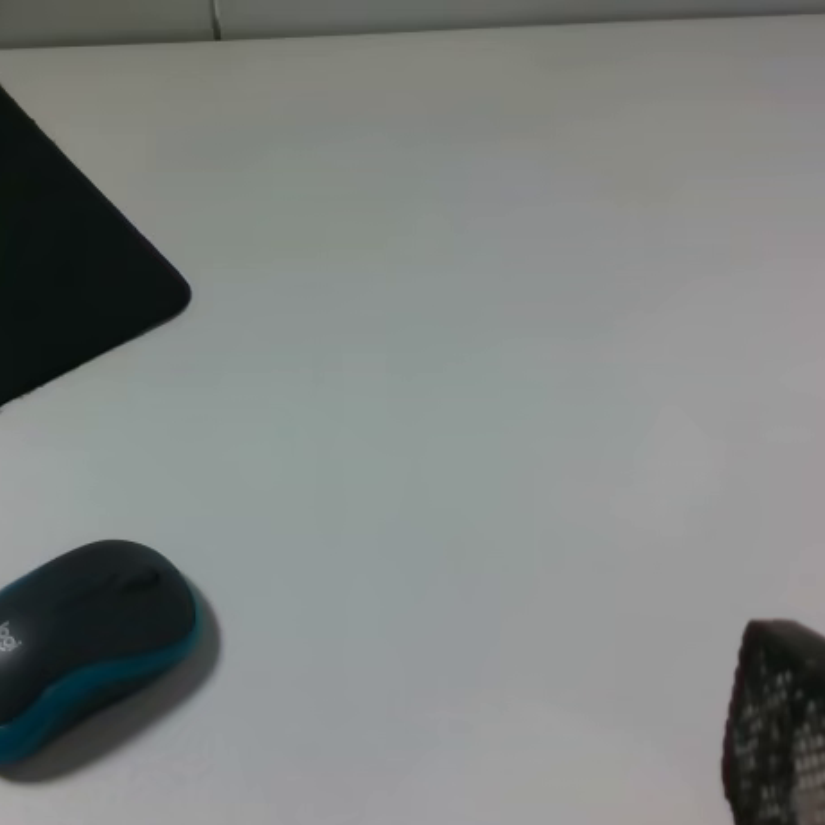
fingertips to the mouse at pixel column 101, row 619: 0.268 m
